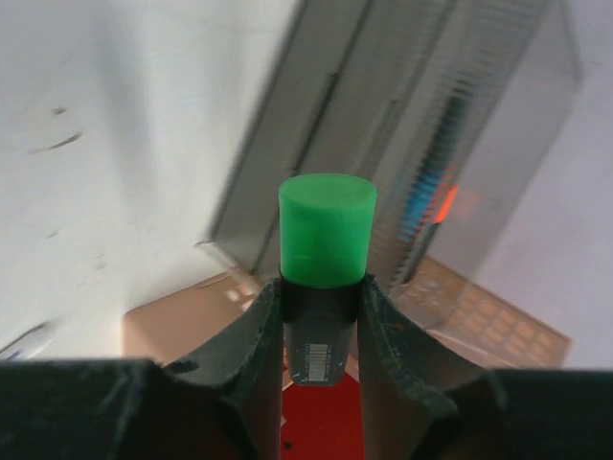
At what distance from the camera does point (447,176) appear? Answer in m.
0.312
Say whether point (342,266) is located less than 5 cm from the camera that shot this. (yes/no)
No.
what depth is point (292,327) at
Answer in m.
0.137
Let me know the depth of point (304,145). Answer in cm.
28.7
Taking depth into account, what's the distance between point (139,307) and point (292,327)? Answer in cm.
22.6
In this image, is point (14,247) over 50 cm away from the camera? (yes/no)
No.
